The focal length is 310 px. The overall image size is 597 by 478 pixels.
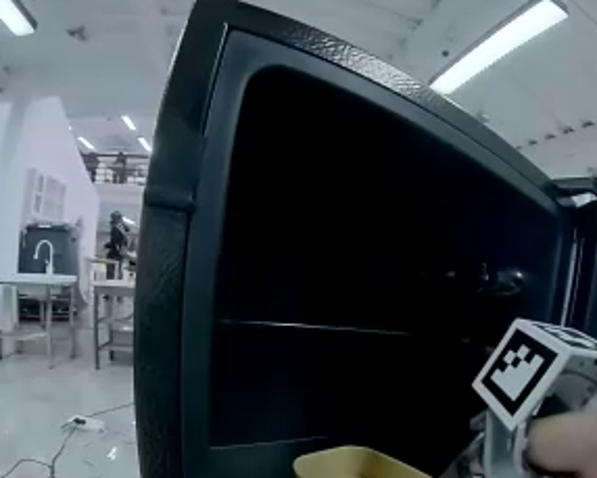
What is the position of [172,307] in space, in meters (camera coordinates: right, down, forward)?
(-0.056, 0.028, 0.135)

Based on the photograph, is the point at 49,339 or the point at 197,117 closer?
the point at 197,117

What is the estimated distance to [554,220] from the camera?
0.887ft

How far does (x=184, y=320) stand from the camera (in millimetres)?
136

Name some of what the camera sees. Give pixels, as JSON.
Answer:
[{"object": "fridge", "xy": [339, 280]}]

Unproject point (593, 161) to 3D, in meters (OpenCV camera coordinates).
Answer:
(2.782, -1.008, 2.470)

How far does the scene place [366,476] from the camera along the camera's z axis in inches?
11.45

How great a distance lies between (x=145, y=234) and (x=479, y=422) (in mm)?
245

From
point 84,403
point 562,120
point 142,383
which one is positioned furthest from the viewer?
point 562,120

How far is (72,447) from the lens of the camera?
1218 mm

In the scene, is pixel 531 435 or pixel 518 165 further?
pixel 518 165

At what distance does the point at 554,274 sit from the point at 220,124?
1.065 ft

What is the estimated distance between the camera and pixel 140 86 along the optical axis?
340.5 centimetres

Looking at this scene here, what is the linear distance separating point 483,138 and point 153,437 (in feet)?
0.93

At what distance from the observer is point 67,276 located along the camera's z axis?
2.87m

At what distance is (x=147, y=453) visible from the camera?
12.1 centimetres

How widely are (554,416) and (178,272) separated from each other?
9.05 inches

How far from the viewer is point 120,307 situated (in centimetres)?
302.0
